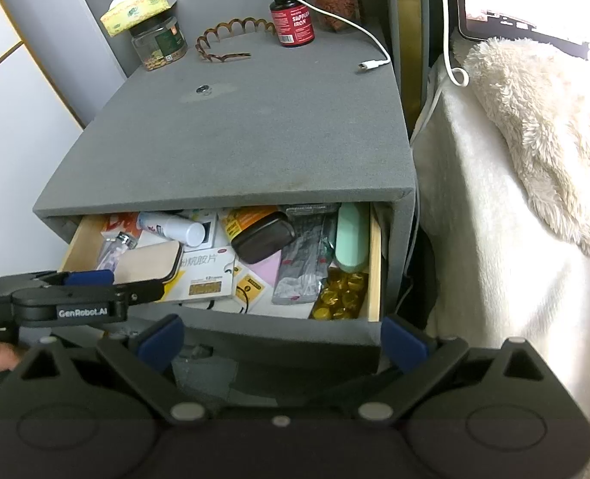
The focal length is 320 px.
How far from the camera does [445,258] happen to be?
0.336m

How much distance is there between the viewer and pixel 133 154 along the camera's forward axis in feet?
1.132

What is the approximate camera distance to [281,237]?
307 millimetres

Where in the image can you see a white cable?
(369, 64)

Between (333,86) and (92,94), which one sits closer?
(333,86)

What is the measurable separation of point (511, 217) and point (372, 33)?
340 millimetres

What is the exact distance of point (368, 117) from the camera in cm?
28.2

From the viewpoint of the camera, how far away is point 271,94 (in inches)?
13.43

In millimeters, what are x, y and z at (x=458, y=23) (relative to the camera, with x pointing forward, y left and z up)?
(266, -192, 249)

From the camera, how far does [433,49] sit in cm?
33.0

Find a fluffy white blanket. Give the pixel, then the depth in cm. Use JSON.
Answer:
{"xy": [533, 142], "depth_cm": 18.7}

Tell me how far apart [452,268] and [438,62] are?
268mm

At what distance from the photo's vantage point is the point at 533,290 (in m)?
0.179

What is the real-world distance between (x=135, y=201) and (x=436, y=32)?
41.1 centimetres

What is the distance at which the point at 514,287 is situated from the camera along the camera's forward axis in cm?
18.8

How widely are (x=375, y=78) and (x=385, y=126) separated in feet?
0.302

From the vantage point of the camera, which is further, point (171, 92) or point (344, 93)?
point (171, 92)

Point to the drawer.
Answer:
(374, 271)

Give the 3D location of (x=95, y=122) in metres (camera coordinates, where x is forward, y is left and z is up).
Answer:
(0.442, 0.345, 0.203)
